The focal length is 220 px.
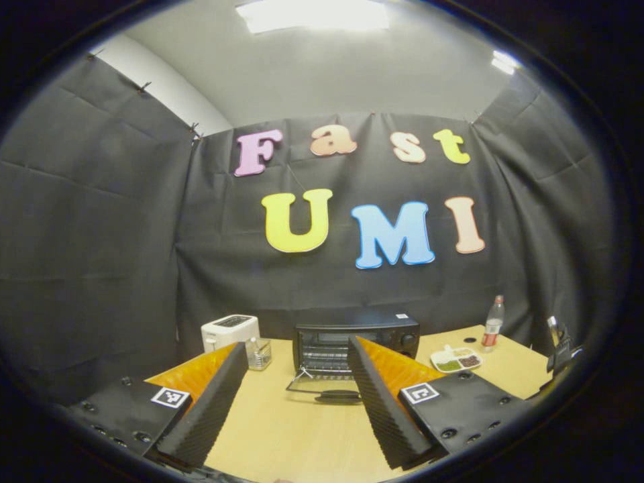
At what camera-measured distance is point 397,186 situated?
39.88 inches

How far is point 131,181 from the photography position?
71.3 cm

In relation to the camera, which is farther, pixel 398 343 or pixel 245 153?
pixel 245 153

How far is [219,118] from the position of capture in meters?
2.171

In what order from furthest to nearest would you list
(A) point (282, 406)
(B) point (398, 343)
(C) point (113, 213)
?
(C) point (113, 213) → (B) point (398, 343) → (A) point (282, 406)

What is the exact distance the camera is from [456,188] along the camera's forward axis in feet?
3.200

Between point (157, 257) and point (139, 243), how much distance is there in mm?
123

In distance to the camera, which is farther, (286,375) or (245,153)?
(245,153)

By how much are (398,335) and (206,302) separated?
890 millimetres

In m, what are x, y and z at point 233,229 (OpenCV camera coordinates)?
(-0.446, -0.070, 1.022)

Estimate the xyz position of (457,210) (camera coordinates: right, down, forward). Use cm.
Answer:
(71.3, -18.3, 94.3)

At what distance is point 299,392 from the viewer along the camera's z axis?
46.2 centimetres

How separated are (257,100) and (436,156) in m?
2.410

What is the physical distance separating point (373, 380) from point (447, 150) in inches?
55.86

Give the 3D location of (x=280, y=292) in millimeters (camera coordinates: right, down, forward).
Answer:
(-184, 266, 936)

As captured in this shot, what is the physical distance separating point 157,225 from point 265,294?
67.7 cm

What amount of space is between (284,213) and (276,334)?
663 mm

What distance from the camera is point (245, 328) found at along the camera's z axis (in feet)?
2.148

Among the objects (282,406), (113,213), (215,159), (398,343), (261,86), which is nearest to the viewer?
(282,406)

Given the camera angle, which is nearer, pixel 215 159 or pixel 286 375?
pixel 286 375

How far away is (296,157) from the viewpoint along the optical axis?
3.716ft

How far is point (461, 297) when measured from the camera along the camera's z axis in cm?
82.7

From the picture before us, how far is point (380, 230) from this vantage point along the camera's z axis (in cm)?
96.5
